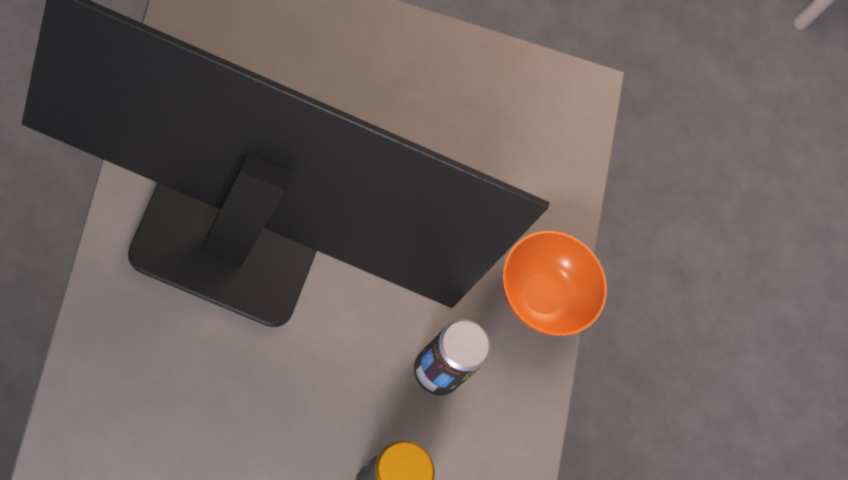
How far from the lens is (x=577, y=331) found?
2357 millimetres

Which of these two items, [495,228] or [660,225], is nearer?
[495,228]

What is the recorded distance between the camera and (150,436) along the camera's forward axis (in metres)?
2.204

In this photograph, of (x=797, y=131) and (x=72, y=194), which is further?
(x=797, y=131)

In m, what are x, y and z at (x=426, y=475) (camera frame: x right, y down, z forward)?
(0.003, 0.280, 2.169)

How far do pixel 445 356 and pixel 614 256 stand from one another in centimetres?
123.3

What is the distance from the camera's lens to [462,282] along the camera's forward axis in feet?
7.182

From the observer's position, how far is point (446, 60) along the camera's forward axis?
98.33 inches

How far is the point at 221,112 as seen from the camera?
1.996m

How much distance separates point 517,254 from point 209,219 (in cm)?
40.6

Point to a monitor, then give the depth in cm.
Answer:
(260, 172), 205.6 cm

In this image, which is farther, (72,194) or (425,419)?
(72,194)

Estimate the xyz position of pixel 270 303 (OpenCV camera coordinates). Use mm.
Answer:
(-193, 80, 2295)

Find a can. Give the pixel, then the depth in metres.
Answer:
[452, 357], 2.217 metres

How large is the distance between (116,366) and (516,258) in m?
0.542

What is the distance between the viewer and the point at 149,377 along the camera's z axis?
7.313 ft

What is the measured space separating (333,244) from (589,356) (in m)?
1.196

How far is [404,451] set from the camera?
2.171 meters

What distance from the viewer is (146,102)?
2033 mm
